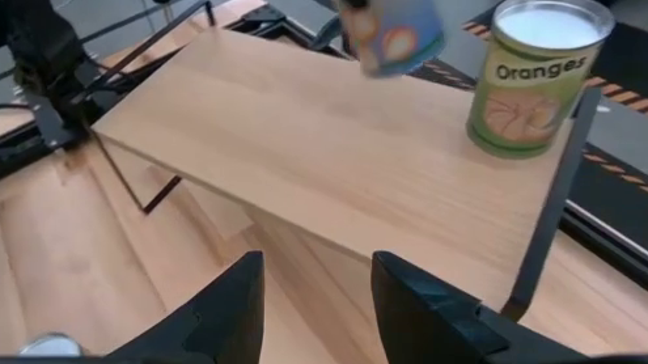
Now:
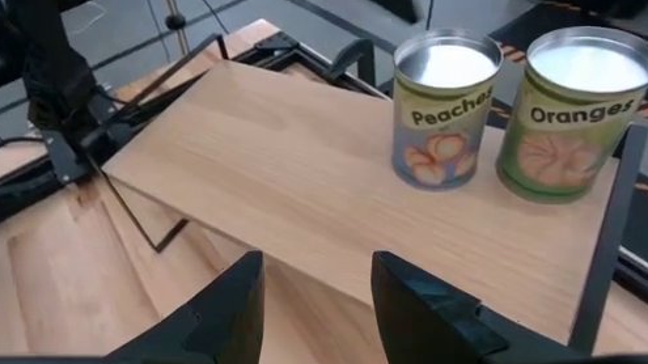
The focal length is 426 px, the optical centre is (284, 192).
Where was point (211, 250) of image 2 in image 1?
[198, 210]
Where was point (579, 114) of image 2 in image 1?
[538, 70]
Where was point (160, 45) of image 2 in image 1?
[145, 21]
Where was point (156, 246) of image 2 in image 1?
[144, 208]
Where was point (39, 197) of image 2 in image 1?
[27, 161]
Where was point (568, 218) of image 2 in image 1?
[529, 171]
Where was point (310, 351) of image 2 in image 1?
[292, 303]
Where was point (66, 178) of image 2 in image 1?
[53, 143]
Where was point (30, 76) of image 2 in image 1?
[14, 38]
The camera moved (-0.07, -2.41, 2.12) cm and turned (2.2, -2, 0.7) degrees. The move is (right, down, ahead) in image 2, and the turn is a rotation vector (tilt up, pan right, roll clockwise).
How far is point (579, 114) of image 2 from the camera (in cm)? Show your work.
In image 1: (538, 70)
Lens distortion: small
Without the rotation = (538, 70) rotated by (-2.2, 2, -0.7) degrees = (554, 82)
Shift in y = 82 - 114 = -32 px
Pixels from centre = 82 - 192 = -110 px
Depth = (focal length * move down - pixels from centre * move ahead) / shift = (426 * (-2.41) - (-110) * 2.12) / (-32) = (-1026.66 - (-233.2)) / (-32) = -793.46 / (-32) = 24.8 cm
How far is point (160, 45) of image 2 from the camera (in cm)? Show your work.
In image 1: (145, 21)
Lens distortion: small
Without the rotation = (145, 21) rotated by (-2.2, 2, -0.7) degrees = (161, 43)
Shift in y = 43 - 45 = -2 px, too small to triangulate
Depth: about 262.2 cm
